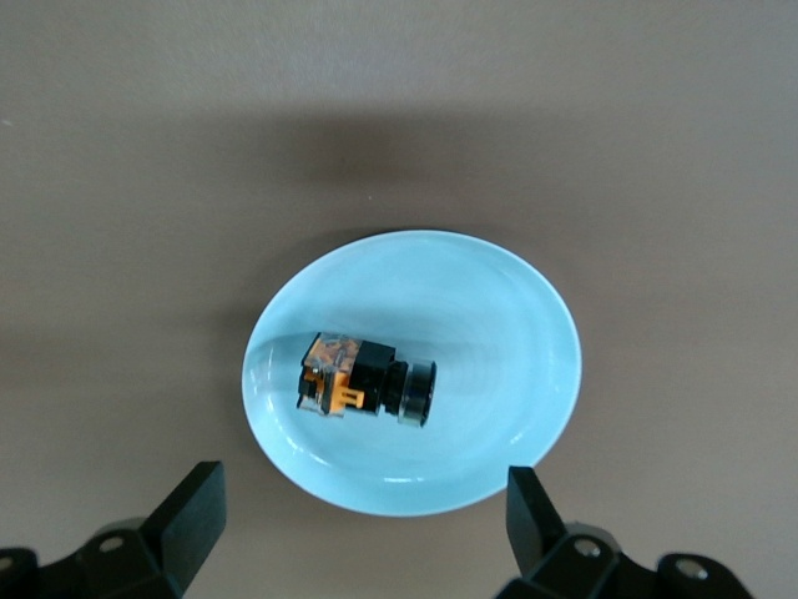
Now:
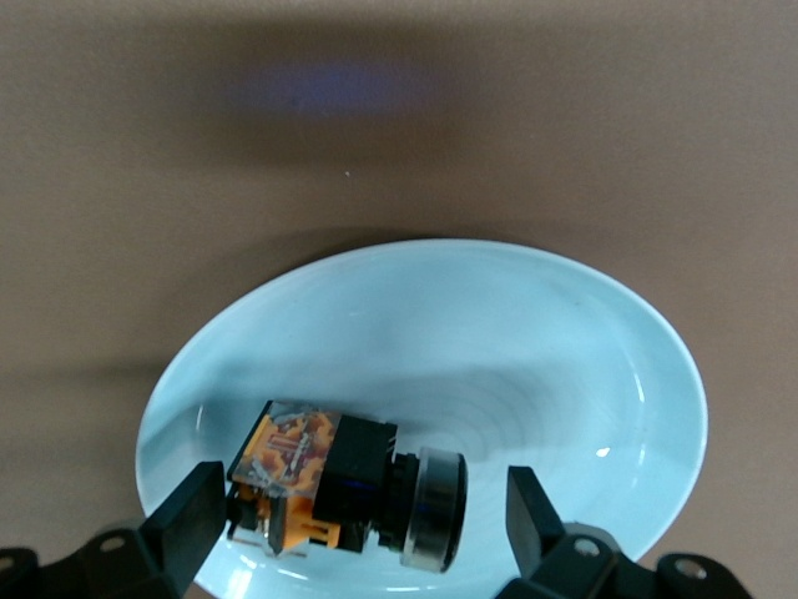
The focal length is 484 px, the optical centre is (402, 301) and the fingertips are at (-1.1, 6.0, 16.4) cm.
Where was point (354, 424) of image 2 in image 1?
[370, 345]
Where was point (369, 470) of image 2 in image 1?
[380, 364]
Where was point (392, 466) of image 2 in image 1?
[392, 365]
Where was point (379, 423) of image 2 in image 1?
[385, 345]
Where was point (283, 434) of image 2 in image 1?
[329, 348]
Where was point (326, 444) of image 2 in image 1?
[354, 353]
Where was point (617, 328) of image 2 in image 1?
[526, 291]
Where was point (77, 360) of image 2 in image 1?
[211, 304]
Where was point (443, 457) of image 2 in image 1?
[422, 363]
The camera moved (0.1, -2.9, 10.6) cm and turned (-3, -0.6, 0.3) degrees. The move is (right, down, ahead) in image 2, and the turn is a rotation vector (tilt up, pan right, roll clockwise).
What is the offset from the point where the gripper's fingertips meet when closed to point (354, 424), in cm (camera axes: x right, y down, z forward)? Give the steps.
In image 1: (370, 345)
Lens distortion: small
Corrected for the turn = (370, 345) rotated by (3, 0.6, -0.3) degrees = (375, 320)
Parallax in y = 320 − 424 = -104 px
Pixels from centre = 320 − 301 = 19 px
Depth = (focal length × move down − pixels from centre × move ahead) / parallax = (484 × (-2.9) − 19 × 10.6) / (-104) = (-1403.6 − 201.4) / (-104) = -1605 / (-104) = 15.4 cm
Right of the camera = (x − centre x) × depth / focal length = (354 − 402) × 15.4 / 484 = -1.5 cm
Down from the camera = (y − centre y) × depth / focal length = (424 − 301) × 15.4 / 484 = 3.9 cm
Offset = (right, down, depth) − fingertips = (-1.5, 3.9, 15.4) − (-1.1, 6.0, 16.4) = (-0.4, -2.1, -1.0) cm
Between the fingers? no
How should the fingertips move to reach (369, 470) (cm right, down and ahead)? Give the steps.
In image 1: (380, 364)
Lens distortion: small
Corrected for the turn = (380, 364) rotated by (3, 0.6, -0.3) degrees = (385, 338)
Parallax in y = 338 − 470 = -132 px
Pixels from centre = 338 − 301 = 37 px
Depth = (focal length × move down − pixels from centre × move ahead) / parallax = (484 × (-2.9) − 37 × 10.6) / (-132) = (-1403.6 − 392.2) / (-132) = -1795.8 / (-132) = 13.6 cm
Right of the camera = (x − centre x) × depth / focal length = (369 − 402) × 13.6 / 484 = -0.9 cm
Down from the camera = (y − centre y) × depth / focal length = (470 − 301) × 13.6 / 484 = 4.7 cm
Offset = (right, down, depth) − fingertips = (-0.9, 4.7, 13.6) − (-1.1, 6.0, 16.4) = (0.2, -1.3, -2.8) cm
Between the fingers? maybe
